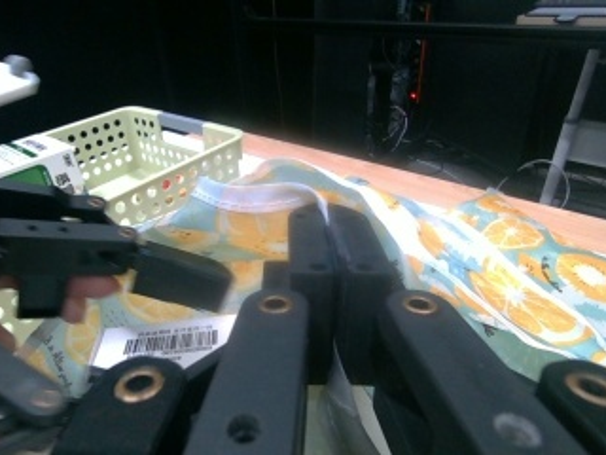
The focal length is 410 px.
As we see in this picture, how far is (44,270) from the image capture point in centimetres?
15.0

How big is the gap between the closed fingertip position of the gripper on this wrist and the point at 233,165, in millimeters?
313

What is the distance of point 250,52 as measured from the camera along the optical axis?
1.376m

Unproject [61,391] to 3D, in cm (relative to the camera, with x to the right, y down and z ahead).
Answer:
(-6.6, 4.5, 11.0)

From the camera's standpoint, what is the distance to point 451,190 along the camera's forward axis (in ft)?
1.564

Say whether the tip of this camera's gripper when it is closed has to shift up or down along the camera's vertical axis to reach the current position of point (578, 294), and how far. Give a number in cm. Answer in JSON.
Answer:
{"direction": "down", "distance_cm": 3.9}

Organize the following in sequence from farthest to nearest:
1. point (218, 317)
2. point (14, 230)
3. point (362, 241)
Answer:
point (218, 317) → point (14, 230) → point (362, 241)

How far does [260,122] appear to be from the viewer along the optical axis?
150.8cm

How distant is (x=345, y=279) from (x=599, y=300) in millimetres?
277

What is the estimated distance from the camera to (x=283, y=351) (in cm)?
6.0

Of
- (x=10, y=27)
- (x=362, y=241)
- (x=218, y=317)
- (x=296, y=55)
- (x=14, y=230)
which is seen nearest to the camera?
(x=362, y=241)

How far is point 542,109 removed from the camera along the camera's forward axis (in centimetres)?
146.8

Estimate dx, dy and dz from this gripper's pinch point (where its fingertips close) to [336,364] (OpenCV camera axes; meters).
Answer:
(0.001, 0.021, -0.029)

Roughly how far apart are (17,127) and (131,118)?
0.592m

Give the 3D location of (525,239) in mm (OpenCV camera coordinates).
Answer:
(176, 10, 331)

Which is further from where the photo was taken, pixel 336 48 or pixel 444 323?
pixel 336 48

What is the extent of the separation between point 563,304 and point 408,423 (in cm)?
25.8

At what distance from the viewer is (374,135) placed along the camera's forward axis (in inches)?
70.83

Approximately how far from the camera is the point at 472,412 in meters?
0.050

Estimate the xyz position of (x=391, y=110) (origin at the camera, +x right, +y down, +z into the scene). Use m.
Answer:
(0.395, -0.525, 1.865)

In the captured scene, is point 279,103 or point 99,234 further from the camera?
point 279,103

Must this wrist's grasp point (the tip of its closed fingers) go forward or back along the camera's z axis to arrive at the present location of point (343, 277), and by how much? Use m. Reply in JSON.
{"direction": "back", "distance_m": 0.033}

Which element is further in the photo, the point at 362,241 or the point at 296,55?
the point at 296,55

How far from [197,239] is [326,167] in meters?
0.375

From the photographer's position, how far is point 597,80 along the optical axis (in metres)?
1.313

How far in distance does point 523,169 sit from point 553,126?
7.38 inches

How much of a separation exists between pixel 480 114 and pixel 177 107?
3.857 ft
